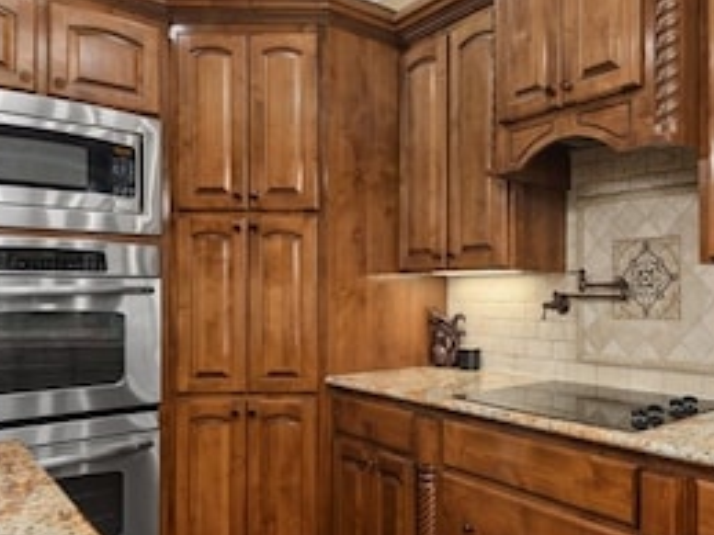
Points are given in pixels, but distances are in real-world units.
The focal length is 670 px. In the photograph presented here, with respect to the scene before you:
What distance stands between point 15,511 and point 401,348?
210 centimetres

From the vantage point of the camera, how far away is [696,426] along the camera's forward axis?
1.59 metres

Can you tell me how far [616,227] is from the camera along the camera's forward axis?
2.35m

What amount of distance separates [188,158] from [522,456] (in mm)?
1976

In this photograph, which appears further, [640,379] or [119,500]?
[119,500]

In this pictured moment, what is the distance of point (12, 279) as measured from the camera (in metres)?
2.89

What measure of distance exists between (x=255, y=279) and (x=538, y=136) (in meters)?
1.47

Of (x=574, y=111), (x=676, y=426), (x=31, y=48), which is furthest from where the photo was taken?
(x=31, y=48)

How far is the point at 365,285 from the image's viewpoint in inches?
123

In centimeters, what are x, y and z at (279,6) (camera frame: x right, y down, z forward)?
(-27, -110, 307)

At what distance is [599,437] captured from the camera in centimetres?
158

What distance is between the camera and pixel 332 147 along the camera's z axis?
304 cm

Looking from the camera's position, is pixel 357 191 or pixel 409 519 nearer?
pixel 409 519

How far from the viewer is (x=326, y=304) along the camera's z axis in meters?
3.02

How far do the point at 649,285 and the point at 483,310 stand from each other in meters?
0.98

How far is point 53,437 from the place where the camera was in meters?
2.93

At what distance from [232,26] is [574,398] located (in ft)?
7.11

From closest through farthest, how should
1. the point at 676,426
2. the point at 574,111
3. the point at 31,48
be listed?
the point at 676,426, the point at 574,111, the point at 31,48

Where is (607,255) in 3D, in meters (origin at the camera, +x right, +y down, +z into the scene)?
(0.96, -0.05, 2.39)

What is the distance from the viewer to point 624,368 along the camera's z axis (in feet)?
7.56

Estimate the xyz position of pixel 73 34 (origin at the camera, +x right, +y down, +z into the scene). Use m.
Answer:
(-1.03, -0.90, 3.05)

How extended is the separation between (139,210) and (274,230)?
523 millimetres

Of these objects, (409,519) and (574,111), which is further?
(409,519)
